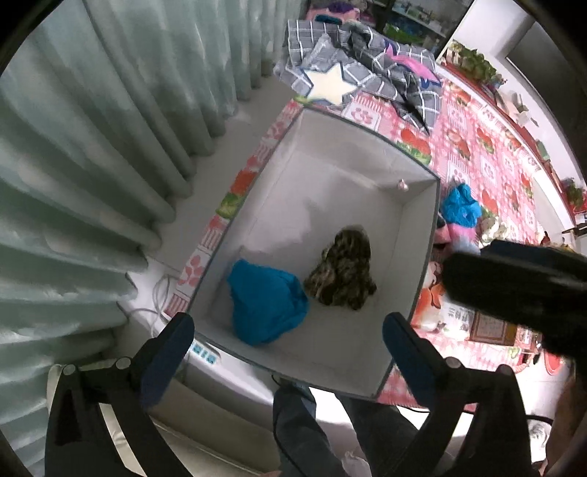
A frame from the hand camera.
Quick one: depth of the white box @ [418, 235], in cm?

25.2 cm

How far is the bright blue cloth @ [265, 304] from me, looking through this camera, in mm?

233 mm

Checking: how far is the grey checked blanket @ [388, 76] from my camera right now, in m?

0.331 m

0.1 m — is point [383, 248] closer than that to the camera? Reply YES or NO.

NO

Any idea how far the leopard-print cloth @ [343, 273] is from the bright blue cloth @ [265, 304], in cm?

9.6 cm

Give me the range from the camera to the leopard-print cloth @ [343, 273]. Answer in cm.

25.8 cm

